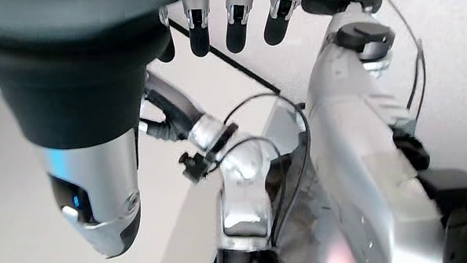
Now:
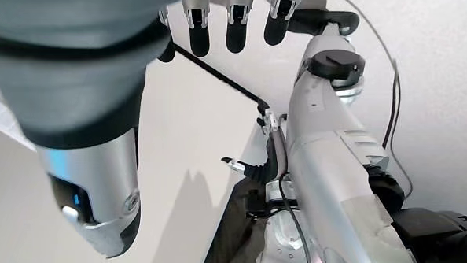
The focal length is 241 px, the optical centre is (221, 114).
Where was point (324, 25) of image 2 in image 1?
[346, 4]
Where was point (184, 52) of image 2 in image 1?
hidden
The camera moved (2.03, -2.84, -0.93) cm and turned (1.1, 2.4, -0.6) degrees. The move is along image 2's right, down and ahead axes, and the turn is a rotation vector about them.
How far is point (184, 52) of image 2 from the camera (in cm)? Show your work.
In image 1: hidden, so can't triangulate
Estimated depth ~ 101.7 cm
